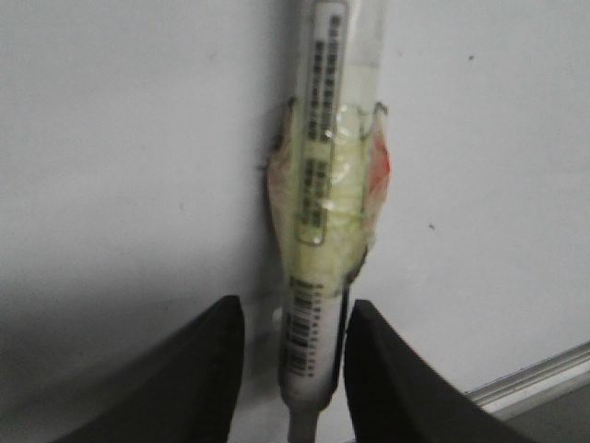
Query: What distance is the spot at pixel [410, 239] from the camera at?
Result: Around 12.7 centimetres
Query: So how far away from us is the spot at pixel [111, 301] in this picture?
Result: Around 10.6 centimetres
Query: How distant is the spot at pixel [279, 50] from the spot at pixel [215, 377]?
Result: Around 6.8 centimetres
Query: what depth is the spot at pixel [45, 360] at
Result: Around 10.6 centimetres
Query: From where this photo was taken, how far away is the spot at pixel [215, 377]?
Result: Around 9.4 centimetres
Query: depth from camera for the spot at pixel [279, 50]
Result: Around 9.3 centimetres
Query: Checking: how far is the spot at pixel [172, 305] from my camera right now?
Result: Around 11.1 centimetres
